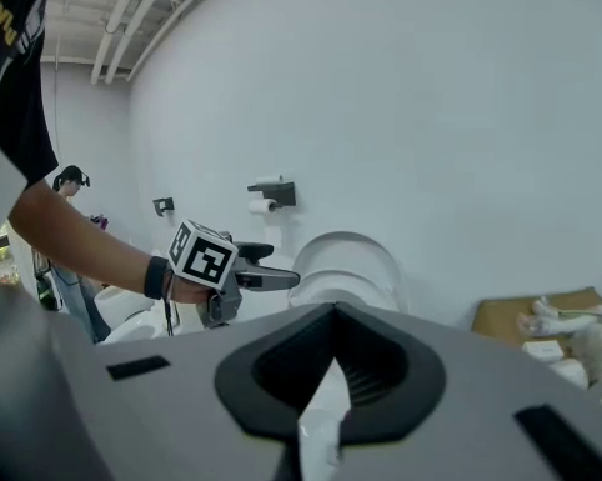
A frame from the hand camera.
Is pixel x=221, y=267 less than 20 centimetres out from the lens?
no
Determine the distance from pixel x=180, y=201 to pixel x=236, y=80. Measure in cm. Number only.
91.1
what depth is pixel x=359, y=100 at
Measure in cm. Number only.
48.4
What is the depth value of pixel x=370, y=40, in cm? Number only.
37.9
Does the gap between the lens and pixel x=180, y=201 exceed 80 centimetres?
yes
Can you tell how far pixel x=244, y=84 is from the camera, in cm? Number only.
67.9
